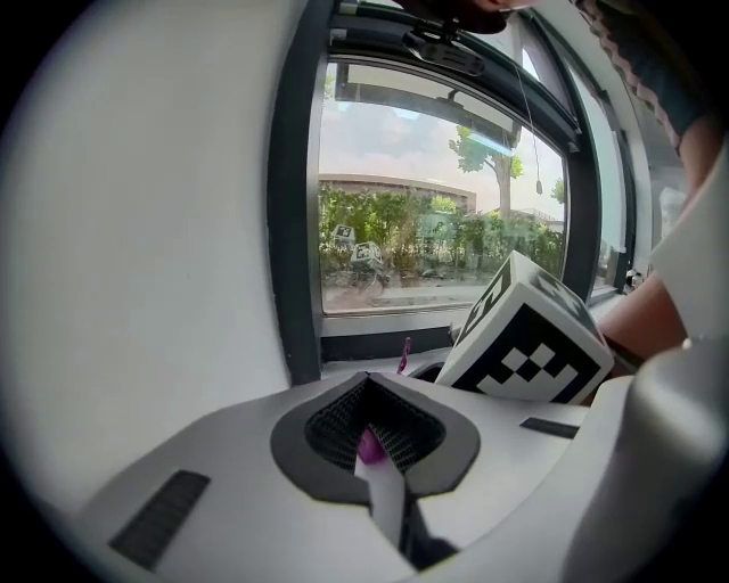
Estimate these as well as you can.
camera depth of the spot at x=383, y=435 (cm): 9
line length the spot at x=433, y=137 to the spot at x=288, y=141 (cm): 33
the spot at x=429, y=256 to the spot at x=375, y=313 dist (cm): 17
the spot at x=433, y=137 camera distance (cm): 29
